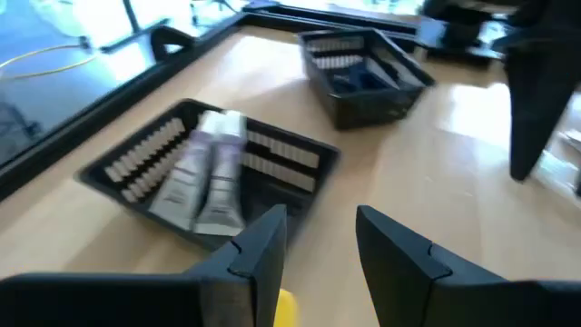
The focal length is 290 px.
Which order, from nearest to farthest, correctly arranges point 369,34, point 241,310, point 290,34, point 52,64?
1. point 241,310
2. point 369,34
3. point 290,34
4. point 52,64

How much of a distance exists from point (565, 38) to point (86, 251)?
12.52 inches

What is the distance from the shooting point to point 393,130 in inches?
12.68

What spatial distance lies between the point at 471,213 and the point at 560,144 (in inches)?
6.28

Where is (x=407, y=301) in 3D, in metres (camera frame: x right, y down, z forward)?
(0.027, 0.031, 0.068)

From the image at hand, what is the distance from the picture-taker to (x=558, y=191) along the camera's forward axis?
0.863 feet

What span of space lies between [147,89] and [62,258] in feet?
0.725

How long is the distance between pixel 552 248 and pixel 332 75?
29.0 centimetres

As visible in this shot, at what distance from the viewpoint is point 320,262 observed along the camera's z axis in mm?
212

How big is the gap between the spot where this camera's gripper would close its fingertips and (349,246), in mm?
123

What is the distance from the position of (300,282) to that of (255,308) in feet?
0.490

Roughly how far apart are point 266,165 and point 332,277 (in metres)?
0.107

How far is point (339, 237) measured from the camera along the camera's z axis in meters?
0.227

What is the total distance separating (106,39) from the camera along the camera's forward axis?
7.816 ft

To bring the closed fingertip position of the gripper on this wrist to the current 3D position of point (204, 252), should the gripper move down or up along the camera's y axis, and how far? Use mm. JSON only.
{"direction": "down", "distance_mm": 44}

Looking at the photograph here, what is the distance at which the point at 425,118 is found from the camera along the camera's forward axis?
33.8 cm

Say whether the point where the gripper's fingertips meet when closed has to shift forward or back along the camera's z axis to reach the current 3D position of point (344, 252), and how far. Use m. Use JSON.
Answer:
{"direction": "forward", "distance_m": 0.108}

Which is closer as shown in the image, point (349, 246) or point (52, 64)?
point (349, 246)

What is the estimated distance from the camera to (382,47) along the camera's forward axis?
1.201 feet

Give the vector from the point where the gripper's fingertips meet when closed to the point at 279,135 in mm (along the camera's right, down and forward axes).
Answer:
(-21, -44, 127)

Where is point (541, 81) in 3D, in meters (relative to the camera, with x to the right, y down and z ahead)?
(0.134, -0.046, 0.157)

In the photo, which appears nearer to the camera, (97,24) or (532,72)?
(532,72)

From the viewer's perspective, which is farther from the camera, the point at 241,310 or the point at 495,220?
the point at 495,220

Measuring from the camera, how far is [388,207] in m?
0.247

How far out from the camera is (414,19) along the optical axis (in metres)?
0.521

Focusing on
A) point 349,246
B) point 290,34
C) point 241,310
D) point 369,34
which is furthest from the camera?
point 290,34

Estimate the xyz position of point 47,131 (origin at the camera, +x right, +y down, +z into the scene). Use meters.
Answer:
(-0.241, -0.034, 0.285)
